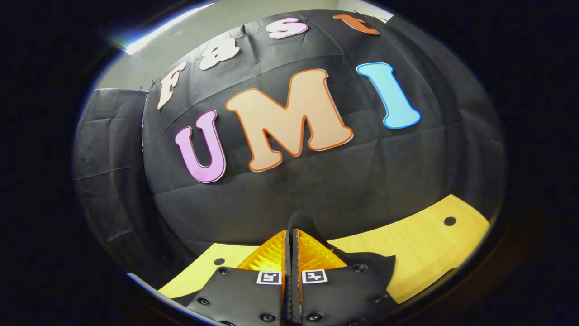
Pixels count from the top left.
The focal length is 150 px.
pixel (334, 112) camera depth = 40.2cm
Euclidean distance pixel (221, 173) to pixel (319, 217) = 40.1cm
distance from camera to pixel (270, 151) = 46.9cm
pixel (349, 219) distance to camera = 46.8cm
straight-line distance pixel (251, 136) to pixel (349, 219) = 46.5cm
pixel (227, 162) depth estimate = 51.3cm
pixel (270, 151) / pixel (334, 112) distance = 24.6cm
